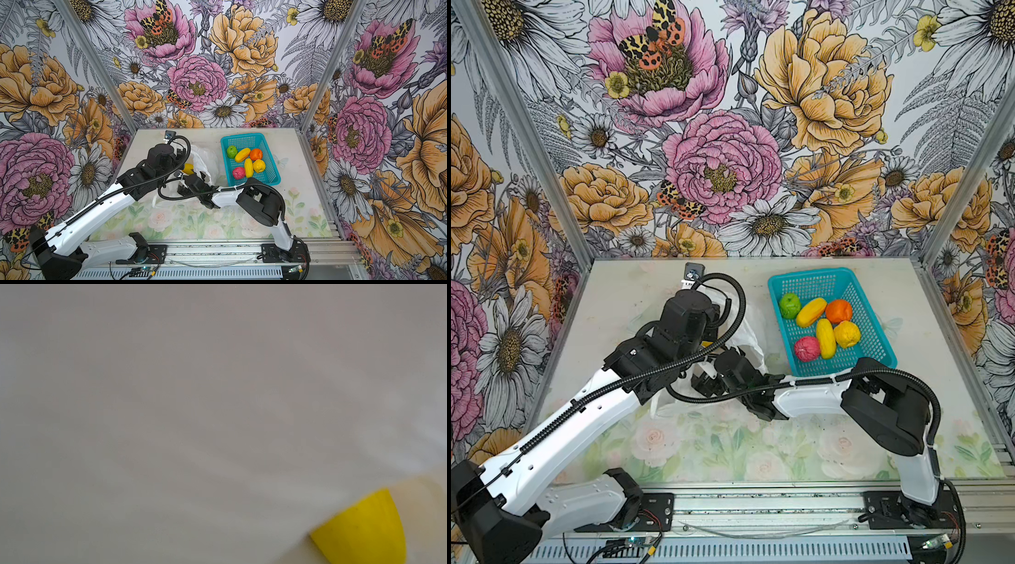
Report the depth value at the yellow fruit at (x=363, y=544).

It's about 16.4 cm away.

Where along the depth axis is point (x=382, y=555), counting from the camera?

Its depth is about 16.3 cm.

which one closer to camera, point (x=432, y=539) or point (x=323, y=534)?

Point (x=323, y=534) is closer to the camera.

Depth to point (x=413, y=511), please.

I'd say 21.5 cm.

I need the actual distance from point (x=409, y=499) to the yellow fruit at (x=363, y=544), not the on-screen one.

~8.7 cm

